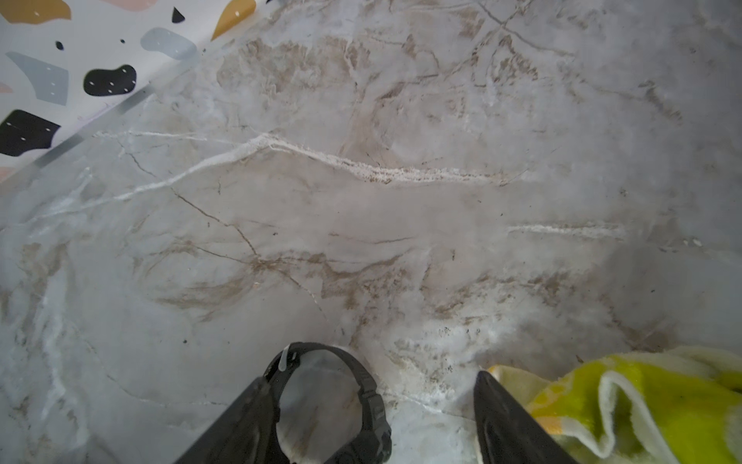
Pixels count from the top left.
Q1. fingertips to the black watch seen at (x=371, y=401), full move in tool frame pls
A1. right by 0.003 m / down by 0.051 m / forward by 0.028 m

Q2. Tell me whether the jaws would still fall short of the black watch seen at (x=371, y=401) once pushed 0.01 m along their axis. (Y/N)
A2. Y

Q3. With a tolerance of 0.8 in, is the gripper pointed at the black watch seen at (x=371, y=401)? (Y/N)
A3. N

